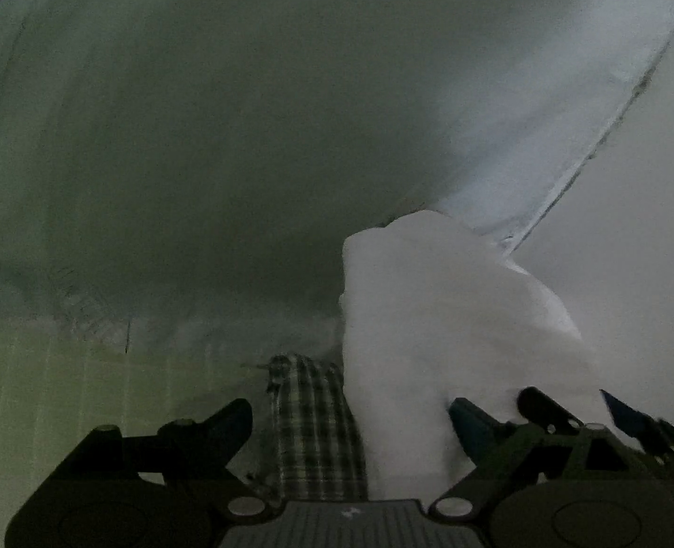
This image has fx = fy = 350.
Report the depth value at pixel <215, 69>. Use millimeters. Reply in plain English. The z-distance from the camera to pixel <215, 69> is 199 millimeters.
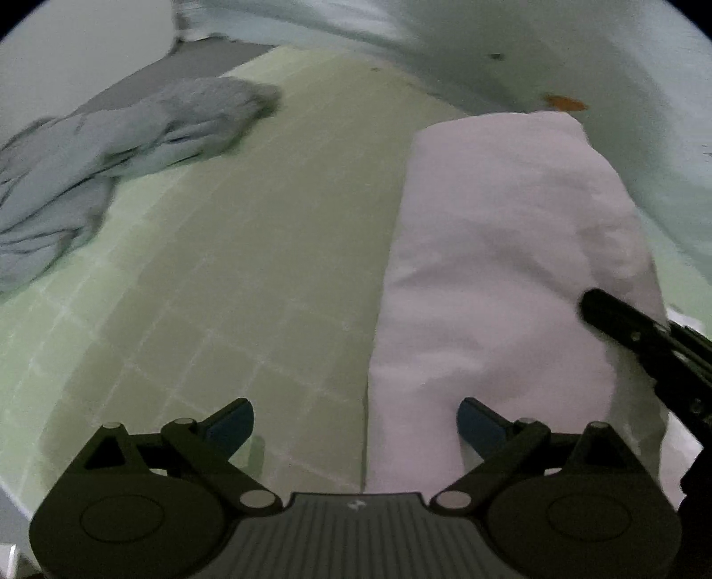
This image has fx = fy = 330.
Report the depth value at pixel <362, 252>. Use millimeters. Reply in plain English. The z-distance from the camera to pixel <362, 252> is 239 millimeters.
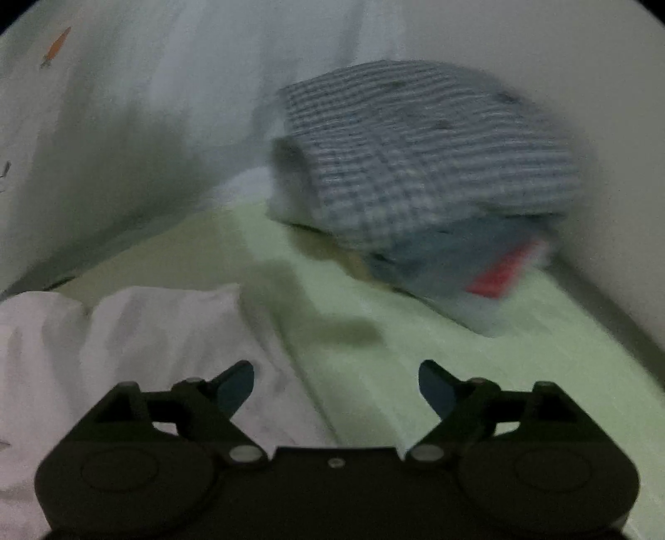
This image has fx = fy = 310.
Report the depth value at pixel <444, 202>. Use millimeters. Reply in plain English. The z-distance from the camera to pixel <444, 202> is 179 millimeters.
